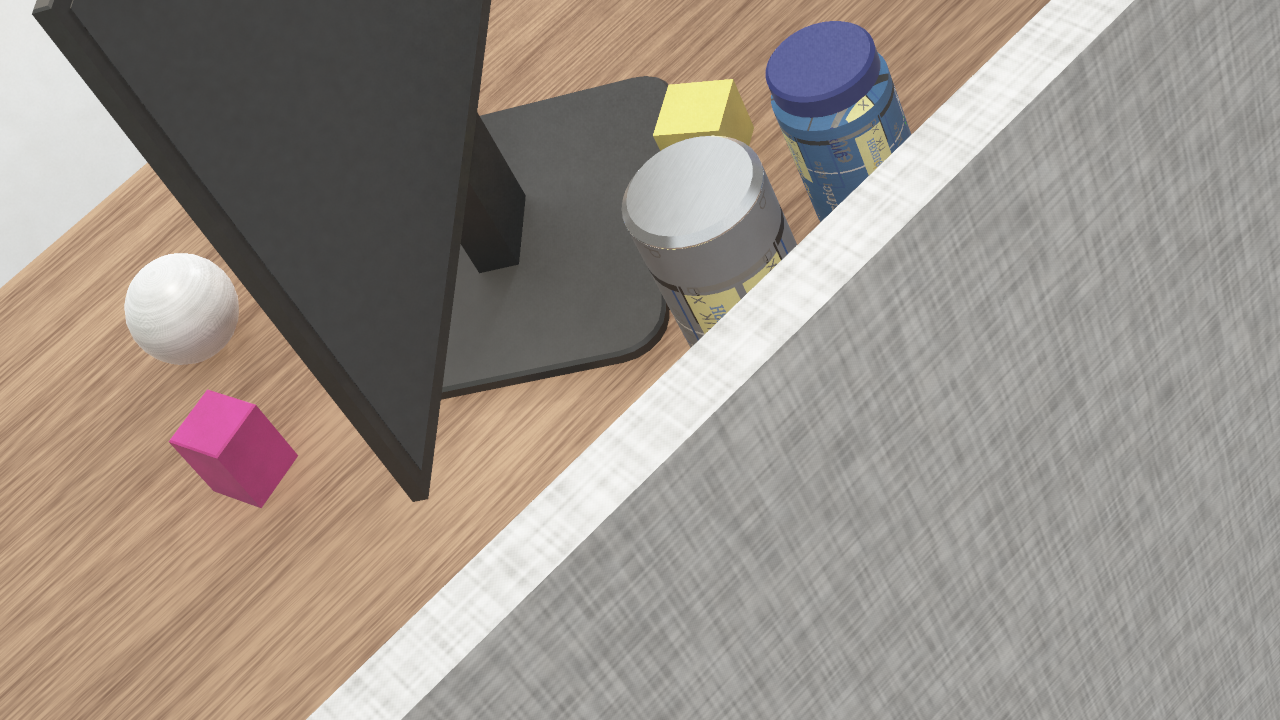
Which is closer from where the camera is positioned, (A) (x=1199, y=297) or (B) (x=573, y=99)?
(A) (x=1199, y=297)

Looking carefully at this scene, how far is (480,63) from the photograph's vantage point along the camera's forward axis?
3.527 ft

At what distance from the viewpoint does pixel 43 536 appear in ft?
3.654

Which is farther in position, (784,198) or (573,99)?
(573,99)

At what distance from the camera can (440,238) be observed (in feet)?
3.170

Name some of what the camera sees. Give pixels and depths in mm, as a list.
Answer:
- can (705, 227): 921 mm
- ball (181, 309): 1111 mm

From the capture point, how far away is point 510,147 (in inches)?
45.92

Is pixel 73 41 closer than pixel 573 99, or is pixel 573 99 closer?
pixel 73 41

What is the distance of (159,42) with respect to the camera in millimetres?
732

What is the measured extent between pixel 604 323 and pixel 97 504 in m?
0.322

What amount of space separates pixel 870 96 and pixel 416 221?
0.236 m

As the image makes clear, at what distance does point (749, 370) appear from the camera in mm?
464

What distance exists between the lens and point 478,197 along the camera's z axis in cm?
105.8

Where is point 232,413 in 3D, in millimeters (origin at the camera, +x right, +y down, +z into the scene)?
(-223, 29, 1045)

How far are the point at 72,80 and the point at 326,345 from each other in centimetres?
74.6

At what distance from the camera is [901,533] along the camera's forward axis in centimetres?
53.7

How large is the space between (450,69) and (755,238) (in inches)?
8.14

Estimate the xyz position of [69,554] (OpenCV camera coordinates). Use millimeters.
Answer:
(-328, 112, 1097)
